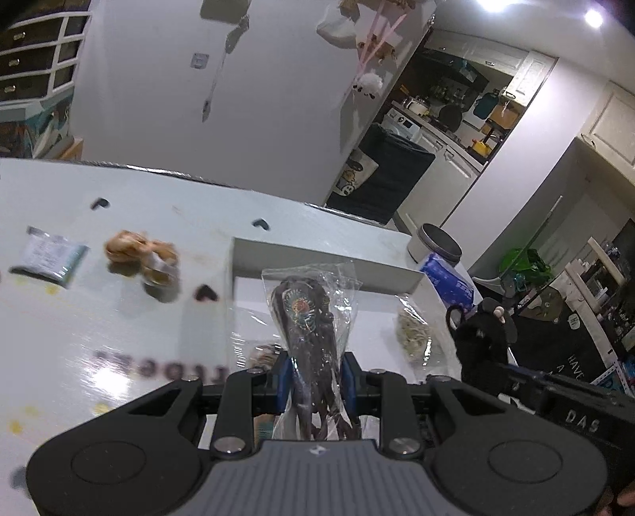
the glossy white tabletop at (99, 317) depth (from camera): 24.5 cm
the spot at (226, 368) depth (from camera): 28.1 cm
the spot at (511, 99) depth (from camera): 139.1 cm
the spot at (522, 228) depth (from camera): 148.1 cm
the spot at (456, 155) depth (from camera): 187.9 cm
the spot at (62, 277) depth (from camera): 24.4 cm
